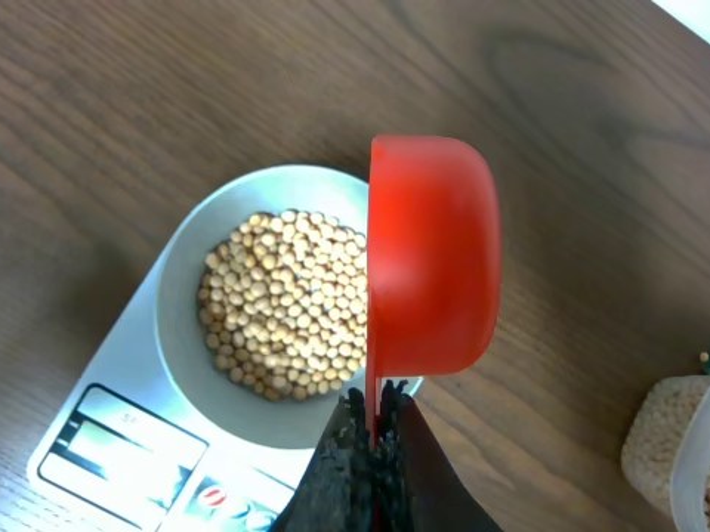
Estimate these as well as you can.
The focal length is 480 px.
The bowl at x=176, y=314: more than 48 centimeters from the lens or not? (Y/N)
N.
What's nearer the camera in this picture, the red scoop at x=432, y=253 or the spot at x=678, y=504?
The nearer one is the red scoop at x=432, y=253.
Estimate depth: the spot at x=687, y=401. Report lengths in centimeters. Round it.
Around 28 centimeters.
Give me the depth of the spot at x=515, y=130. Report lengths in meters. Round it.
The camera is 0.32 meters from the spot at x=515, y=130.
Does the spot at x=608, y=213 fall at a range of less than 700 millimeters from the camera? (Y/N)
Y.
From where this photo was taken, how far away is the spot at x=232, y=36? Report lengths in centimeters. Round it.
Somewhere near 29 centimeters.
